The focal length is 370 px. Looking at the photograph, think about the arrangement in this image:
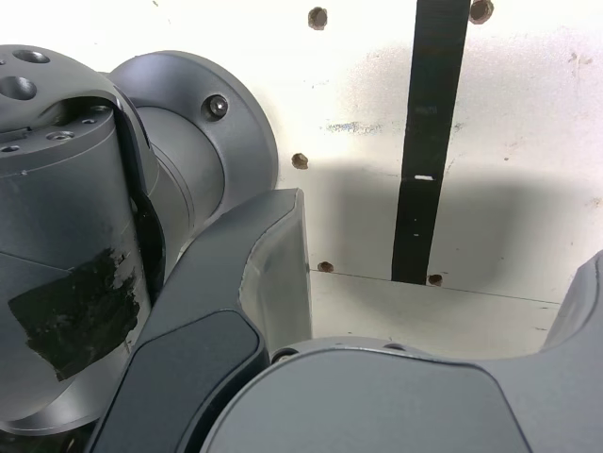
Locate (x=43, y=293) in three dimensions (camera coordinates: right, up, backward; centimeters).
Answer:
(-7.1, -1.8, -10.1)

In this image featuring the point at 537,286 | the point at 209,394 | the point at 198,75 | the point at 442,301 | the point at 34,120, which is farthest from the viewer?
the point at 442,301

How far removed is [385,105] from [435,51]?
2.9 cm

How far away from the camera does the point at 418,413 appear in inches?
2.02

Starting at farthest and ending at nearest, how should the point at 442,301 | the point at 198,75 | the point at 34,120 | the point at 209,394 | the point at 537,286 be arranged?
1. the point at 442,301
2. the point at 537,286
3. the point at 198,75
4. the point at 34,120
5. the point at 209,394

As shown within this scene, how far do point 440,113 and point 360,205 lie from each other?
6.1cm

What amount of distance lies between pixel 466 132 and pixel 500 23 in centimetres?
4.4

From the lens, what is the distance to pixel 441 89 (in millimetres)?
159

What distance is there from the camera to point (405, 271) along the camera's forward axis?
0.21 metres

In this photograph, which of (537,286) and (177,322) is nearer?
(177,322)

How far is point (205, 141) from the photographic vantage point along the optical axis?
0.584 ft

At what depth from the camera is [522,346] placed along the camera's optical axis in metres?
0.22

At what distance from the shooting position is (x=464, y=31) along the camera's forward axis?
146 millimetres

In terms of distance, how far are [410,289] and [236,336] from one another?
0.17 meters

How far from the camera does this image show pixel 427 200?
18.8 centimetres

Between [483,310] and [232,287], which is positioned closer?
[232,287]

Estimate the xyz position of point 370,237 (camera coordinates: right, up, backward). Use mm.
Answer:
(41, -6, -209)

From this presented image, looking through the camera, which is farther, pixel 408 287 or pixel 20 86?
pixel 408 287

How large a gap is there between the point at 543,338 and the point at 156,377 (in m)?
0.23

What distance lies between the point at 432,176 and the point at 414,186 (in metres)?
0.01

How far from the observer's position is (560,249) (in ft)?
0.60

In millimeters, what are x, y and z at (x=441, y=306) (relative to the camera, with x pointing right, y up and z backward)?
(87, -48, -222)

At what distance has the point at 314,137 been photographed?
0.18 m
